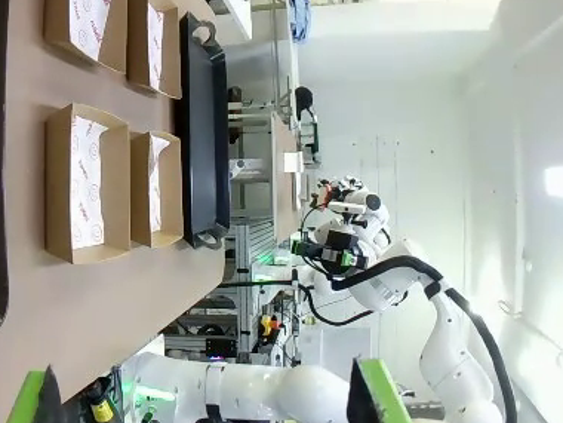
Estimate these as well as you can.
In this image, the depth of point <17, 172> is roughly 395 mm.
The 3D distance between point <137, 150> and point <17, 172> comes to 245 mm.
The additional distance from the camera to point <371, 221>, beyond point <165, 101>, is 368 mm.
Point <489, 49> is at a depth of 4320 mm.
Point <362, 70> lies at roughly 4822 mm from the camera.
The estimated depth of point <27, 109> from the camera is 411 mm.
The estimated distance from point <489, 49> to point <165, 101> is 4264 mm.
